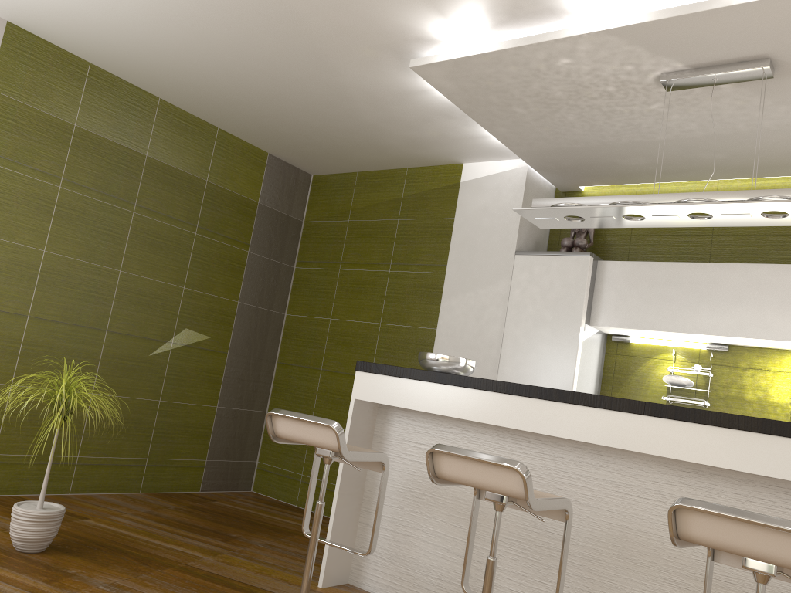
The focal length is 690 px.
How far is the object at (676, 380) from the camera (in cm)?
424.1
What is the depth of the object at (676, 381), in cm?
423.8
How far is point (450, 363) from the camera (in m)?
3.562
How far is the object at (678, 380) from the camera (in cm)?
423.9
